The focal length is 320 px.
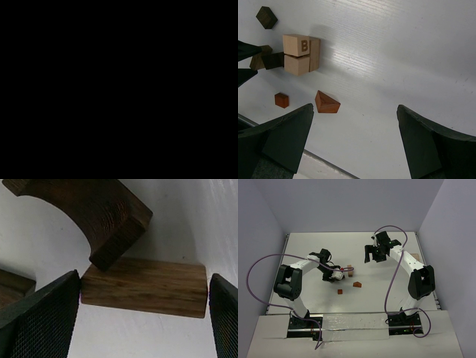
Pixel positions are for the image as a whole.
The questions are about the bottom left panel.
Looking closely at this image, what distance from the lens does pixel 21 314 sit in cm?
9.8

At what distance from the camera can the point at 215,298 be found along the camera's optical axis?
131 mm

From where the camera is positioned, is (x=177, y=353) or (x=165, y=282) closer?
(x=165, y=282)

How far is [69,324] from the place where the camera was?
0.459 ft

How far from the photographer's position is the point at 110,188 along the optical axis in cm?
15.0

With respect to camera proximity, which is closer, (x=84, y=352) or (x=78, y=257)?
(x=78, y=257)

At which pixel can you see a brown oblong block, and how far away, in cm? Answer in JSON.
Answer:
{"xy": [145, 287], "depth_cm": 14.5}

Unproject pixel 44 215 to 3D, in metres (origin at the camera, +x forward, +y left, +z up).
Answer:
(0.173, 0.039, 0.029)

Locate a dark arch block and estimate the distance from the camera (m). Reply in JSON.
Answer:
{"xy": [79, 194], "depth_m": 0.154}

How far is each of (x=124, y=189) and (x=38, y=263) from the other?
68 millimetres

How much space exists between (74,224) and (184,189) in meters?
0.061

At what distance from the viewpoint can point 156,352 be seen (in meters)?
0.196

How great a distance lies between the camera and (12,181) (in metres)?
0.139

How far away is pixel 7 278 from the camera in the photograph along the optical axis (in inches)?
7.40

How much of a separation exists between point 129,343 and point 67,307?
0.073 meters

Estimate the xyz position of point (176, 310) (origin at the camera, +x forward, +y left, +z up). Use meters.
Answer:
(0.145, -0.026, -0.019)

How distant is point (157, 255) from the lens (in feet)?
0.557

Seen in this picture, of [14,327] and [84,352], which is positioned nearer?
[14,327]

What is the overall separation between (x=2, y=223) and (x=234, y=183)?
0.125 metres
